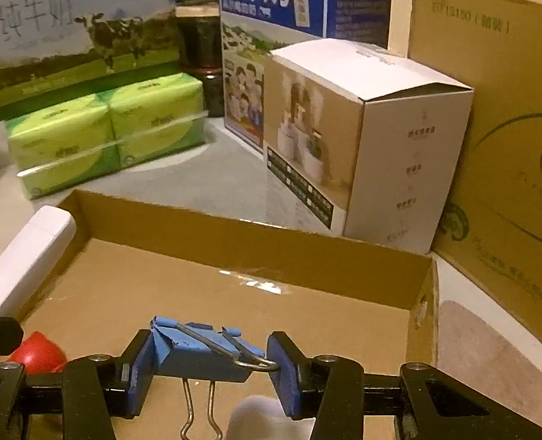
[INFO] measured distance the surface at column 71, row 75 to the surface at column 484, row 254 (millimeters): 515
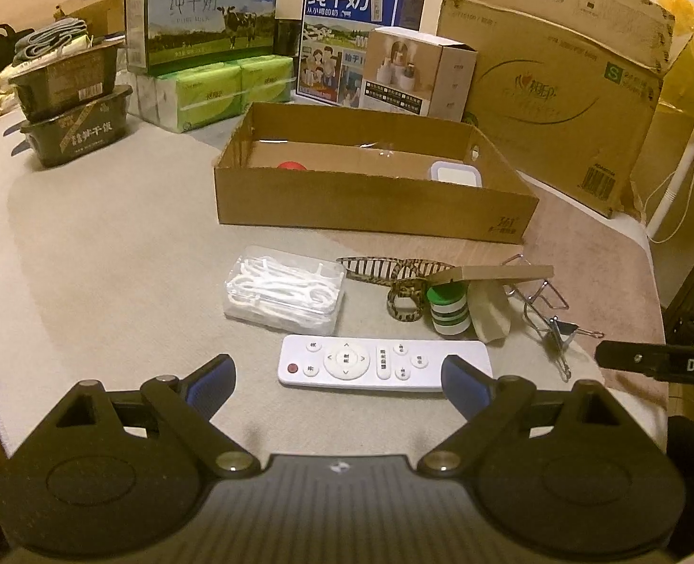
[INFO] measured distance the surface at column 266, row 200 to the surface at column 353, row 166 (millimeters): 178
